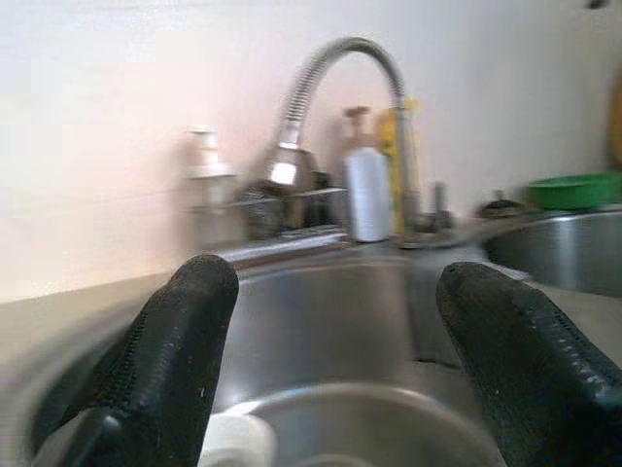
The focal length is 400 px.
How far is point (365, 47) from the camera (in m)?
0.420
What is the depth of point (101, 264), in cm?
50.8
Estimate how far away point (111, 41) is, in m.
0.486
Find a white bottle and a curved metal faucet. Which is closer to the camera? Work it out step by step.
White bottle: at (365, 165), depth ≈ 54.0 cm
Curved metal faucet: at (290, 135), depth ≈ 34.7 cm
Compare the depths: 34.7 < 54.0
Closer: curved metal faucet
